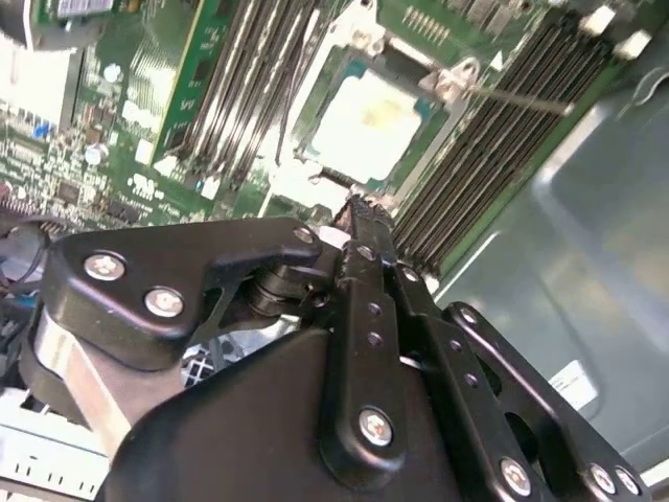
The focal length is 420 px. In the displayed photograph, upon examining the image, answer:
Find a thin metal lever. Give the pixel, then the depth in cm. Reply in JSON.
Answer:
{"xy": [522, 100], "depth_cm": 19.8}

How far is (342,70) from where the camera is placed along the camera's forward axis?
191mm

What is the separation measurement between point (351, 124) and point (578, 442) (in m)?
0.158

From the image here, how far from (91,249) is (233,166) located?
0.155 m

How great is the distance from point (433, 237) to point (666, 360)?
0.129 meters

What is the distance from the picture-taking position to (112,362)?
66 mm

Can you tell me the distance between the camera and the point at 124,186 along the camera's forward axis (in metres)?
0.232

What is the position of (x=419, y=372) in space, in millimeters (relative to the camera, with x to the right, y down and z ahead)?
(19, 27, 91)

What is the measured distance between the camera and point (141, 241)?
79mm

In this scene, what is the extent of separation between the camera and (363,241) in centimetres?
13.5

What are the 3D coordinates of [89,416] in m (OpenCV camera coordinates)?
(-0.039, 0.027, 0.065)

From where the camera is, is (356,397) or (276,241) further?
(276,241)

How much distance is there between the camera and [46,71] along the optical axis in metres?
0.192

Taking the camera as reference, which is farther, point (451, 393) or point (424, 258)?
point (424, 258)

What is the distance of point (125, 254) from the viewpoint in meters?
0.074

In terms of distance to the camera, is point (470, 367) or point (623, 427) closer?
point (470, 367)

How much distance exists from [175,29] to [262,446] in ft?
0.629

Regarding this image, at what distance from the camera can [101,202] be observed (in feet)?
0.779
